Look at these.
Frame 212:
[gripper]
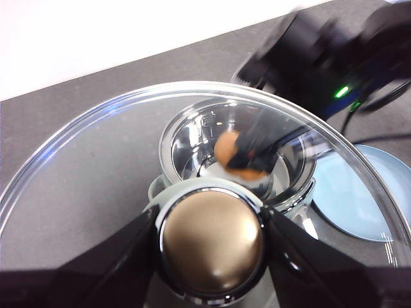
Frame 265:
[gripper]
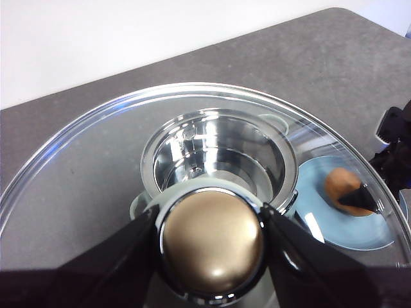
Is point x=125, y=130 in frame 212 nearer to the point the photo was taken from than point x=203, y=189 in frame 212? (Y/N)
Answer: N
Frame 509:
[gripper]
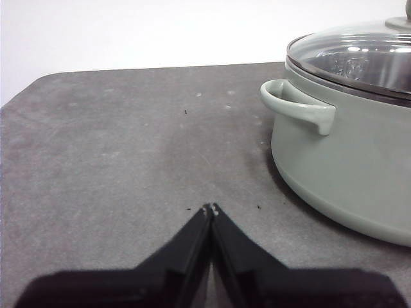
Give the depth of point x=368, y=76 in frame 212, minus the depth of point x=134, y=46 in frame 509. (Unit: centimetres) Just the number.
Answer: -47.8
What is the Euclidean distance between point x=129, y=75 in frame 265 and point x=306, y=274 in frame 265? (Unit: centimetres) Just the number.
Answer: 85.0
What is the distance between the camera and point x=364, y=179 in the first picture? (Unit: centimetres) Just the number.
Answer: 17.6
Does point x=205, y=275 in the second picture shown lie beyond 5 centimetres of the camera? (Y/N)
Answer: Y
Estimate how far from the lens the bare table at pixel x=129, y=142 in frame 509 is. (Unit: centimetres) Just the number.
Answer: 43.8
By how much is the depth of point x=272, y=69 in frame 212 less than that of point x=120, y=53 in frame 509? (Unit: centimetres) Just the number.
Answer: 45.6
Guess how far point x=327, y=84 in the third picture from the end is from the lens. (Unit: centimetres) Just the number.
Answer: 28.5
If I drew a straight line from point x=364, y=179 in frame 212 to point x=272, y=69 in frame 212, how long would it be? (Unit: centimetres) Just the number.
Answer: 16.2
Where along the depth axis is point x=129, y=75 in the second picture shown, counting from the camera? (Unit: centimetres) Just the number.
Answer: 85.1
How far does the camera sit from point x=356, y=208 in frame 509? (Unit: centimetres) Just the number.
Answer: 24.1
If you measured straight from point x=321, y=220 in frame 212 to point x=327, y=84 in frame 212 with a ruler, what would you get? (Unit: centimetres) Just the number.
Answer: 29.6
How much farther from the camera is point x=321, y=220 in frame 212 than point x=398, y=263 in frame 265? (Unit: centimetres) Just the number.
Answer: 33.8
